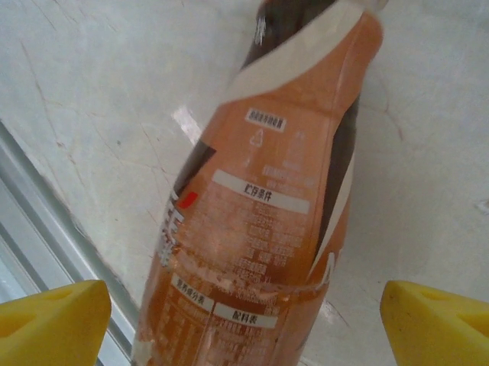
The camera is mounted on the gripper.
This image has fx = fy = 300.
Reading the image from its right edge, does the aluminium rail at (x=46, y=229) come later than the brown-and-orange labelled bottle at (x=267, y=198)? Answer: Yes
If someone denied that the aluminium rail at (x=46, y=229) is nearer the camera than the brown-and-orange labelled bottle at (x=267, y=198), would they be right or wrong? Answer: Right
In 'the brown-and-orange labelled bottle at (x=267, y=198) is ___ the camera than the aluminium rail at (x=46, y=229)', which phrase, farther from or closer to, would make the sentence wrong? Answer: Farther from
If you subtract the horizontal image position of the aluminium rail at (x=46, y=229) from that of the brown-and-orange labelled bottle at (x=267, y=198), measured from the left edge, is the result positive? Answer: Yes
